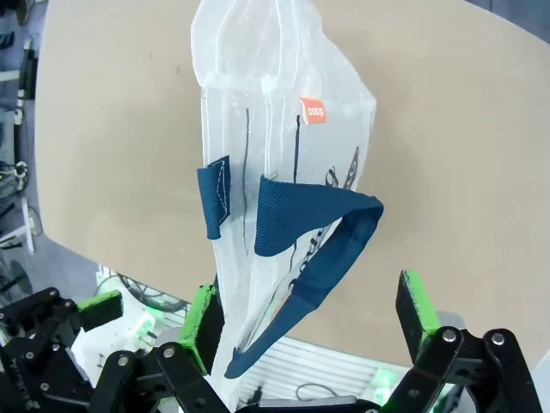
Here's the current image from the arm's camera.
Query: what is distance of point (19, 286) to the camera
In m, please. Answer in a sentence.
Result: Its depth is about 2.406 meters.
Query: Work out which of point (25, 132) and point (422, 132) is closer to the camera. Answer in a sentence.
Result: Point (422, 132) is in front.
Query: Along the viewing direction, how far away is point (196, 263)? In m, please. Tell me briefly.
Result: Maybe 0.524 meters.
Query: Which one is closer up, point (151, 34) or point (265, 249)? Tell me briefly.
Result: Point (265, 249), it seems.
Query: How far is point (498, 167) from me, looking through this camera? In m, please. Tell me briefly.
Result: Maybe 0.358 meters.
